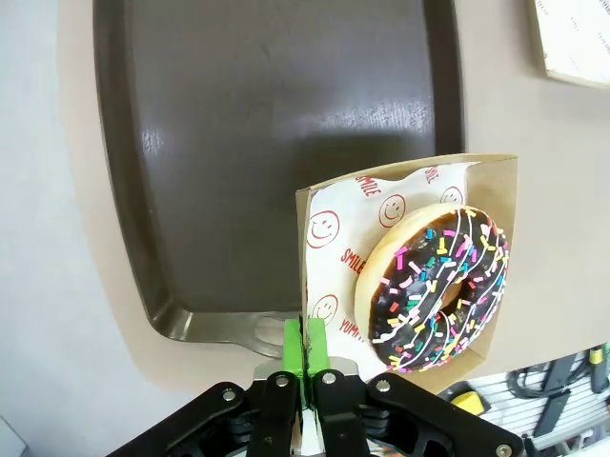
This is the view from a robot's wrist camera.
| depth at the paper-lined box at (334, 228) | 14.0 cm |
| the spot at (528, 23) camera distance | 21.6 cm |
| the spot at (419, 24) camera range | 22.5 cm |
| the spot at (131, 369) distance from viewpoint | 37.7 cm |
